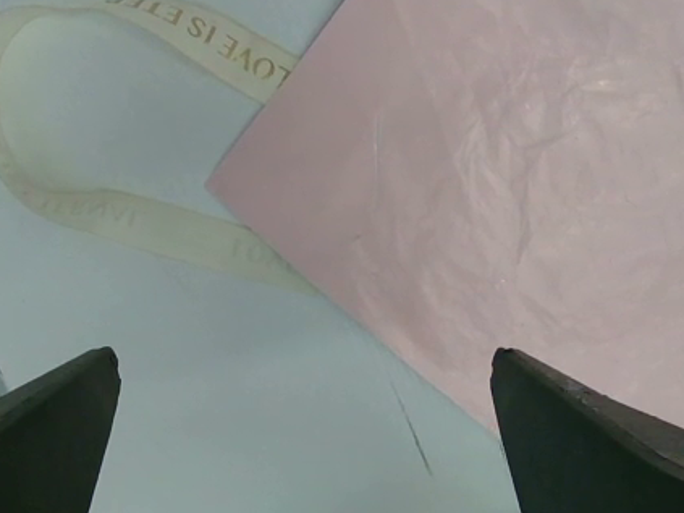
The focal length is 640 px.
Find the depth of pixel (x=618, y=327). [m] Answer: 0.304
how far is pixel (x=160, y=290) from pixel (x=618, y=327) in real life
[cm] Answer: 22.2
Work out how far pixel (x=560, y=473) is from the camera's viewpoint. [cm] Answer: 10.9
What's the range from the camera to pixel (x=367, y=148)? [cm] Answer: 28.7
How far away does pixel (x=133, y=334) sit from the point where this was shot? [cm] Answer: 32.2
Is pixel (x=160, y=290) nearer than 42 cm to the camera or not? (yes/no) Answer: yes
